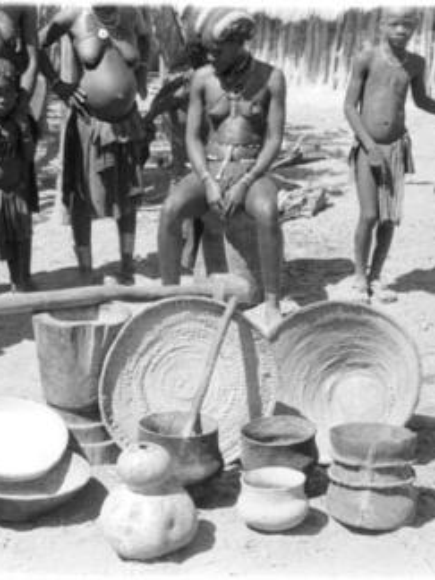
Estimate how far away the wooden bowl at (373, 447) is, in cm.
431.6
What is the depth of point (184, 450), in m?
4.379
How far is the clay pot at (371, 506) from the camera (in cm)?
429.7
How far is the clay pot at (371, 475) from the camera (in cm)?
431.2
